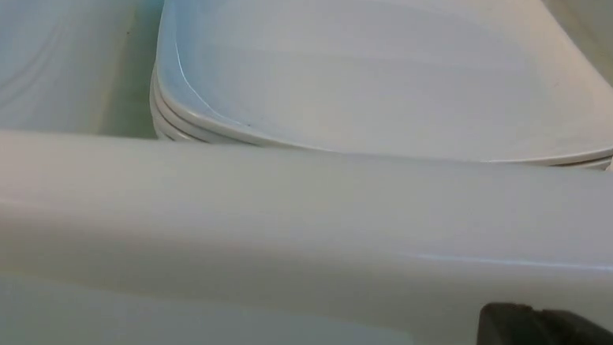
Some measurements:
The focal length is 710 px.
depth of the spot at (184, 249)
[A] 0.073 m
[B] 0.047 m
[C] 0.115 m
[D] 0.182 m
C
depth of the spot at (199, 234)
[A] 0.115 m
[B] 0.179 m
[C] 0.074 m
A
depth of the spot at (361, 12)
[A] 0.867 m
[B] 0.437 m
B
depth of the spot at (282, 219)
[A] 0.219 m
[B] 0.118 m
B
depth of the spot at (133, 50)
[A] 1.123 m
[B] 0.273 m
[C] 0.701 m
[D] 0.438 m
D
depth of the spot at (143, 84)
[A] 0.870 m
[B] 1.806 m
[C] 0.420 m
C
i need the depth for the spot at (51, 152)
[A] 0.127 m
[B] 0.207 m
A
